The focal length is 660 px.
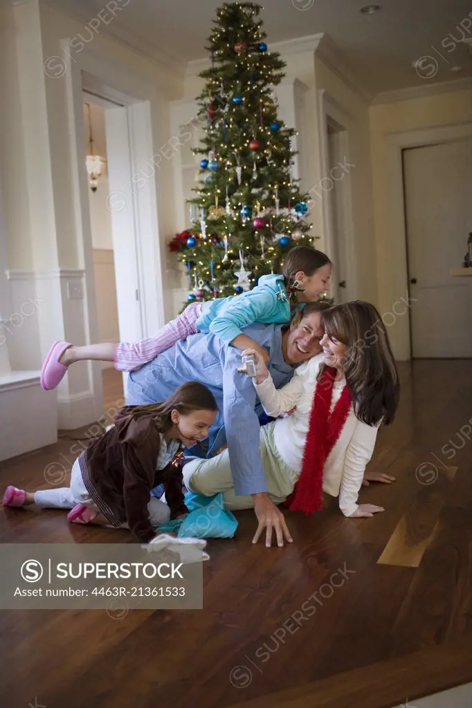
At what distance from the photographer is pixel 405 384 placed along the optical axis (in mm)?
5363

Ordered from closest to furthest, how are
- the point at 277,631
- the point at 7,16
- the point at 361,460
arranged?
the point at 277,631
the point at 361,460
the point at 7,16

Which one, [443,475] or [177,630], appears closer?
[177,630]

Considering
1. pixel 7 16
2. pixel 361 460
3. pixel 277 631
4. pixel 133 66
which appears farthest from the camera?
pixel 133 66

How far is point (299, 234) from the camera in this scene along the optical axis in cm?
417

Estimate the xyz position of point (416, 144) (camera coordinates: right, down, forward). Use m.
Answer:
(1.90, -2.22, 6.96)

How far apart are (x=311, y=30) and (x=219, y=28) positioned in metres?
1.25

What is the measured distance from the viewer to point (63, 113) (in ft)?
13.6

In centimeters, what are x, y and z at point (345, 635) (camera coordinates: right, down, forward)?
(25, 65, 153)

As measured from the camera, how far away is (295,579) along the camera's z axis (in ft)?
6.05

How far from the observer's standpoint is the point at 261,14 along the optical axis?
4715 mm

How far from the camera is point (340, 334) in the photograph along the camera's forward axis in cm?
221

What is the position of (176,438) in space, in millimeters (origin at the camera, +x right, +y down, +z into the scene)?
(-194, 276, 2168)

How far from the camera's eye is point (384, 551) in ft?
6.62

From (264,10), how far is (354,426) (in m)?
3.56

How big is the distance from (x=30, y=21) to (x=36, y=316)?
178 cm

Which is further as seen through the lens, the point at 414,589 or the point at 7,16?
the point at 7,16

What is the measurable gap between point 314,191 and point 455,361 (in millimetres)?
2476

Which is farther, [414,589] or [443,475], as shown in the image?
[443,475]

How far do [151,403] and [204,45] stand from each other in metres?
3.55

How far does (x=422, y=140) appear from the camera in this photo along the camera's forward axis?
691cm

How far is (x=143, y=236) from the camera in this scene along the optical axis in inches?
205

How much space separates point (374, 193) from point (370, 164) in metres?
0.31
